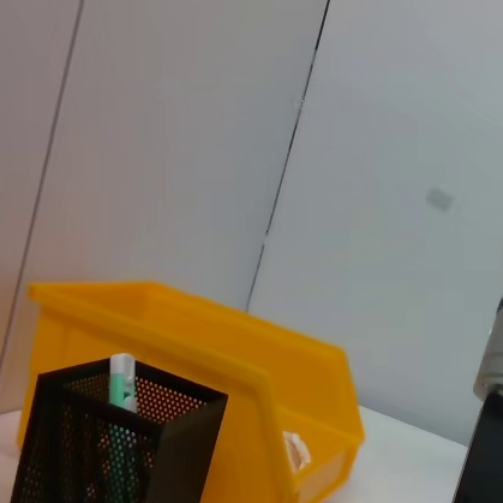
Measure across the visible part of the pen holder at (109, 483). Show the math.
Real span ≈ 9.6 cm
Edge pixels: (20, 456), (201, 496)
Span in the image = √((201 - 20)² + (496 - 456)²) = 185 px
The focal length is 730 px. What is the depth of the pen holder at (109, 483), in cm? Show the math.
Distance from the camera = focal length × real span / span in the image = 730 × 9.6 / 185 = 37.9 cm
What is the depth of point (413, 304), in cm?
87.7
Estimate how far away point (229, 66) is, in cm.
72.1
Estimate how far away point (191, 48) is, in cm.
65.3
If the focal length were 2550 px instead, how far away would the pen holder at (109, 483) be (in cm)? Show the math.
Distance from the camera = focal length × real span / span in the image = 2550 × 9.6 / 185 = 132.3 cm
